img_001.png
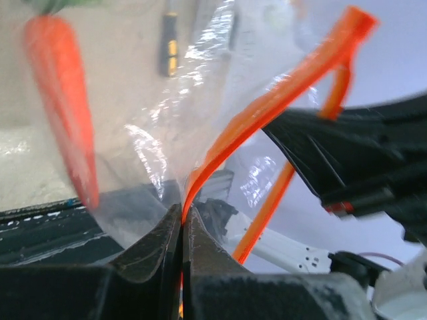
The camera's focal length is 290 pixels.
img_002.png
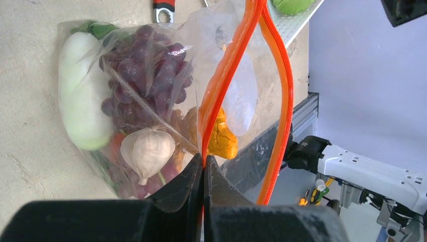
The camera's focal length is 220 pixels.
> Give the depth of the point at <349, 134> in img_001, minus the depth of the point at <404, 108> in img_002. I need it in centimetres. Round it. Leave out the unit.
-41
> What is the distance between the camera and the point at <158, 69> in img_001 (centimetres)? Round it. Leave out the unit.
49
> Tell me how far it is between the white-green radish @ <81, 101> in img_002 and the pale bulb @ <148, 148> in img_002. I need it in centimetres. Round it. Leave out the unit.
10
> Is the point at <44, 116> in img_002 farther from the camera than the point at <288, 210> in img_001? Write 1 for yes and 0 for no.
0
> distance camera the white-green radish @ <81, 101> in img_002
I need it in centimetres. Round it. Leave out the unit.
23
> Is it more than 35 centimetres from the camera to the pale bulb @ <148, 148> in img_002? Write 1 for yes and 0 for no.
0
